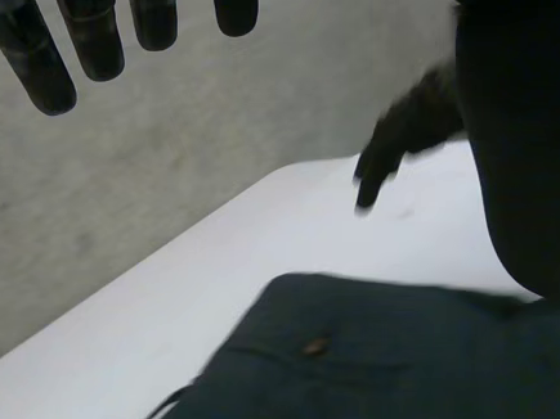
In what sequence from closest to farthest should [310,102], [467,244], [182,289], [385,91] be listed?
[467,244] → [182,289] → [310,102] → [385,91]

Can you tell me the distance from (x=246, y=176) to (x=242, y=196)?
0.184 ft

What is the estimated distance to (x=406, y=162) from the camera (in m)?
0.755

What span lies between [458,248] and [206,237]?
0.399 m

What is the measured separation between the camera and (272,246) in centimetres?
64.7

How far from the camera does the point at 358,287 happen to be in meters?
0.446

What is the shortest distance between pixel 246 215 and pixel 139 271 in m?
0.186

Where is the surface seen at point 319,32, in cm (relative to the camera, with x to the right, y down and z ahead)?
(8.6, -38.6, 112.0)

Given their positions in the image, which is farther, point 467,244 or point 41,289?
point 41,289

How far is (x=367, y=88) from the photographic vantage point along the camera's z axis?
1.257 meters

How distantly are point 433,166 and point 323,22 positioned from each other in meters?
0.565

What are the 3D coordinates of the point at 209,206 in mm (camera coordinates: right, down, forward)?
(-125, -5, 883)

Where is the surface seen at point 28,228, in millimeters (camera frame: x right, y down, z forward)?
(-334, 25, 651)

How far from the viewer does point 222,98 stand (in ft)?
2.984

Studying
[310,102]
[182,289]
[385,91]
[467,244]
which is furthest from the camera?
[385,91]

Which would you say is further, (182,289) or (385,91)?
(385,91)

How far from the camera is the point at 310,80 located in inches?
43.18

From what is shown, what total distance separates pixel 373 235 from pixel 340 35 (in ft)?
2.426

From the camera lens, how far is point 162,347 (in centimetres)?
50.1

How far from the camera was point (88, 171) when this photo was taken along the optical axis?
71.6 cm

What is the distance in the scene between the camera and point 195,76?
86.5 cm

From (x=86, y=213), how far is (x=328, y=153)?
23.30 inches

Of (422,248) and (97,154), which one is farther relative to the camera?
(97,154)
